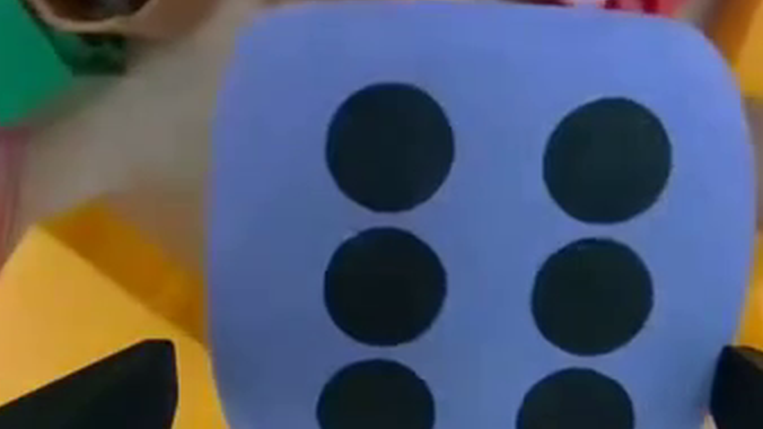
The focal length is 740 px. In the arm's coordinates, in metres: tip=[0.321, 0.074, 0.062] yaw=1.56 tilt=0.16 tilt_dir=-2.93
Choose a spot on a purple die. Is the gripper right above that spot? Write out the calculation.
Purple die: at (475, 256)
Where the gripper would land: (453, 373)
Gap right in the image ≈ 0.003 m
Gap up in the image ≈ 0.019 m
Image right, in the arm's axes = (cos(yaw), sin(yaw)) = (cos(1.56), sin(1.56)) = (0.011, 1.000)
Image up, in the arm's axes = (-sin(yaw), cos(yaw)) = (-1.000, 0.011)
Move = gap right × image right + gap up × image up = 0.003 × (0.011, 1.000) + 0.019 × (-1.000, 0.011) = (-0.019, 0.003) m
Goal = tip + move = (0.321, 0.074) + (-0.019, 0.003) = (0.302, 0.077) m
Length of the move = √((-0.019)² + 0.003²) = 0.019 m
Lined up (within 0.02 m)? 0.019 < 0.02, so yes
